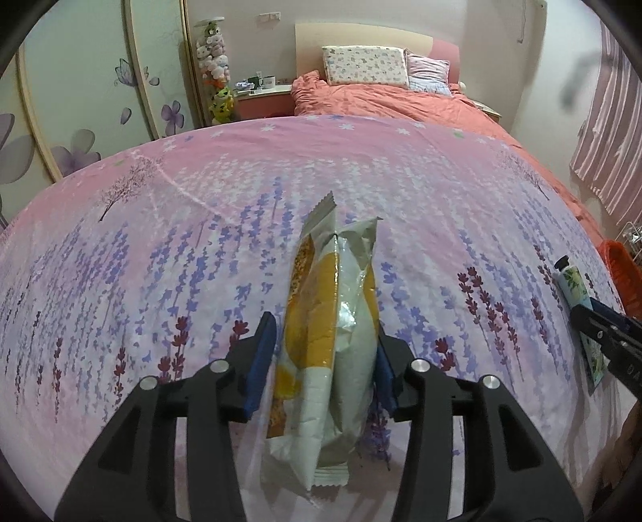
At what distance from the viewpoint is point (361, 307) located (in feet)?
0.313

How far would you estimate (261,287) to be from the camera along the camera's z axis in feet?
0.486

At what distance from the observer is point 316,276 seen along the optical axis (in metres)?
0.100

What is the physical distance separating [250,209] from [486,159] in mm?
323

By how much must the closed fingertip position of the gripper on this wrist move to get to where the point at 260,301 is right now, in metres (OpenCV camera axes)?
(-0.035, -0.010, 0.012)

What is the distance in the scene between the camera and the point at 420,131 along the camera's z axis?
0.304 m

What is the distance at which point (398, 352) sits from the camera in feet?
0.287

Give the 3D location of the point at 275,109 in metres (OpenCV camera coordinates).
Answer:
(-0.335, -1.161, 1.608)

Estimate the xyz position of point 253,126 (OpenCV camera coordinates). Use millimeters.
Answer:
(-98, -198, 317)

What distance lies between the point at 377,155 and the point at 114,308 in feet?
0.953

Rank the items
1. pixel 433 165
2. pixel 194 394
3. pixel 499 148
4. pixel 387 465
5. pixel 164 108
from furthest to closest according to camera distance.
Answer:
pixel 164 108 → pixel 499 148 → pixel 433 165 → pixel 387 465 → pixel 194 394

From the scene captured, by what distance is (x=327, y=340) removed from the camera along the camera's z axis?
0.269 feet

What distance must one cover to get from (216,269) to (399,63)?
2.182m

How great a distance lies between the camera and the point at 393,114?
110.3 cm

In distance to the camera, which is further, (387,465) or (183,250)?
(183,250)

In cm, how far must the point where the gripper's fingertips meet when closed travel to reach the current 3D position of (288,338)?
3.7

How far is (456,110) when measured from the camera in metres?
1.312

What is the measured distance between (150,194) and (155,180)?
3.3 centimetres

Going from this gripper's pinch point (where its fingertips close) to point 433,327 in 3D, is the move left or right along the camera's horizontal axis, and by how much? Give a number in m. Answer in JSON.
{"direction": "right", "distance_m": 0.067}

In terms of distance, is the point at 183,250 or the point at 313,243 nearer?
the point at 313,243

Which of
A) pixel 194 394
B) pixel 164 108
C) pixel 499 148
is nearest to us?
pixel 194 394

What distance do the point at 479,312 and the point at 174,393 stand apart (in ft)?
0.554

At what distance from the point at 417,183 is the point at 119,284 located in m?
0.281

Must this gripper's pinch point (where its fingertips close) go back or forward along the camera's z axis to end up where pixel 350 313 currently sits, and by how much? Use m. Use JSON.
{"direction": "back", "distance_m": 0.039}

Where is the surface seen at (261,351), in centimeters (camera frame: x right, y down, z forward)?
(-2.2, 3.5, 8.8)

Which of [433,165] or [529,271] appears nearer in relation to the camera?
[529,271]

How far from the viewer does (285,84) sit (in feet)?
5.483
